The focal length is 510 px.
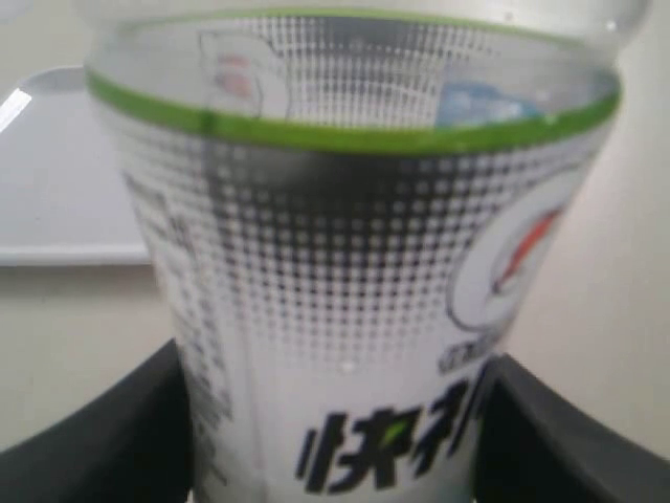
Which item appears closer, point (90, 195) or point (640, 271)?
point (640, 271)

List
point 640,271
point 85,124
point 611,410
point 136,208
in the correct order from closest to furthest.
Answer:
point 611,410, point 640,271, point 136,208, point 85,124

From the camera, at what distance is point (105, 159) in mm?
323

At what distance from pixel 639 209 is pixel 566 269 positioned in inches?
2.23

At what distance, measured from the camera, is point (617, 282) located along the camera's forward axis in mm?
226

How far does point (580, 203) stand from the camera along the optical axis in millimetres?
262

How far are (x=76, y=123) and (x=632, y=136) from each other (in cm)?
35.0

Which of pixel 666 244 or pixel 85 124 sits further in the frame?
pixel 85 124

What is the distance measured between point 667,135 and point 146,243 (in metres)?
0.288

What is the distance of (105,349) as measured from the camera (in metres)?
0.228

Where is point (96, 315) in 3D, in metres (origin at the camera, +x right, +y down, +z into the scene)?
(-0.110, 0.041, 0.242)

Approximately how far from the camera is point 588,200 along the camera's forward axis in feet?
0.860

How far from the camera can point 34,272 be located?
0.871ft

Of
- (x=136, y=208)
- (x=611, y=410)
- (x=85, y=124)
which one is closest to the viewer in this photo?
(x=611, y=410)

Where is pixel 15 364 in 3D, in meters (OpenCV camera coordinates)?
(-0.140, 0.060, 0.228)

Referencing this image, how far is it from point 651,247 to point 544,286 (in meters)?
0.055

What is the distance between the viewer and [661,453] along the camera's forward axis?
0.177m

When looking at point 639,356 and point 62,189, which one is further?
point 62,189

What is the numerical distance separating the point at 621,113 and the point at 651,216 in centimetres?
8.8

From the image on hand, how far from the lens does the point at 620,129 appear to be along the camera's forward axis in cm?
30.0

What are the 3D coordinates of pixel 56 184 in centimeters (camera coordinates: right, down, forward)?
(-16.5, -2.6, 31.0)

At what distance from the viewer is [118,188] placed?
0.302 m

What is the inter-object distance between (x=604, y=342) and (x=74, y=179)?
0.959 ft
